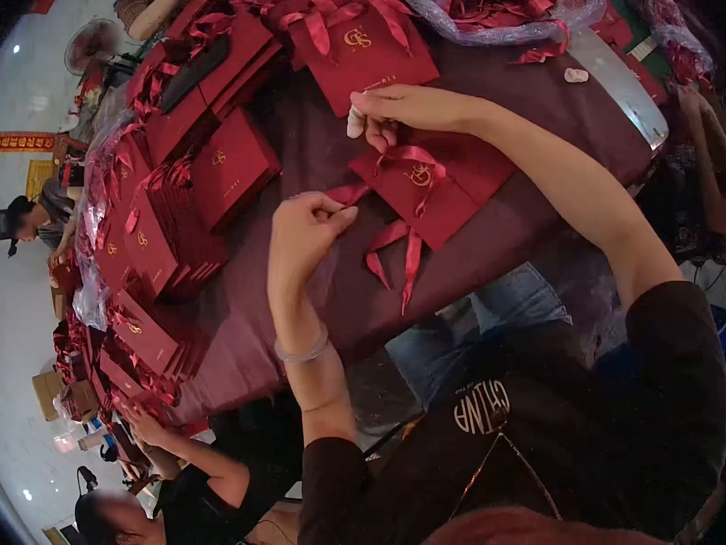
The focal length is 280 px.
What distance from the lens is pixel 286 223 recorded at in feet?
0.862

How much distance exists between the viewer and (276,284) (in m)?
0.265

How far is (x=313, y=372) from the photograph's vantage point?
1.001 feet

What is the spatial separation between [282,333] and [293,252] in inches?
3.43

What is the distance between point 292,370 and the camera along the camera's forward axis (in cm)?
30.2

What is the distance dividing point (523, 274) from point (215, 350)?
59.5cm

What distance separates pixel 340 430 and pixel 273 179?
13.15 inches

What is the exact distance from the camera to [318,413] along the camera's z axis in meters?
0.317

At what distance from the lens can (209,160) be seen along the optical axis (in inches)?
14.03

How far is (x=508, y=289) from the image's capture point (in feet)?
1.591

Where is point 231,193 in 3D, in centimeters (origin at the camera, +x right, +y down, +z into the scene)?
(-17.8, -10.9, 33.7)

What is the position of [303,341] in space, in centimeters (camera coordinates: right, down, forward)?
(-6.4, 7.4, 28.6)

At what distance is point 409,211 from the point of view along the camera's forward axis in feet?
0.943

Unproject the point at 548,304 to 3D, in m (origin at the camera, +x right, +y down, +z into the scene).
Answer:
(0.353, 0.060, 0.442)

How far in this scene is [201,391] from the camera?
468 millimetres

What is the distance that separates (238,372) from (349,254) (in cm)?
28.5

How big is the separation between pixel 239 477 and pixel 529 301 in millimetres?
784
